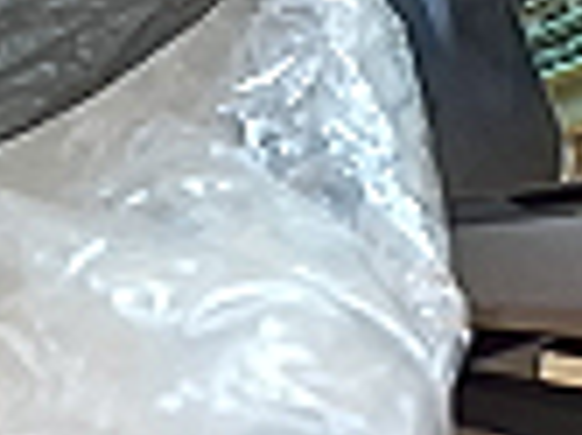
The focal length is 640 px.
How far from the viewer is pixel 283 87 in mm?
155

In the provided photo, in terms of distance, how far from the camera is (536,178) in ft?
2.116

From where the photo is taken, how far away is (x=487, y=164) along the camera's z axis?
1.978 feet

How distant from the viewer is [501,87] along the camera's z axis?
2.076 feet

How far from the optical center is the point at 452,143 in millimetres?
589

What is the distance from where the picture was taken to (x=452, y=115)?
591mm

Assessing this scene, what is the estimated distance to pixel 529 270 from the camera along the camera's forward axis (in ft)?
0.609
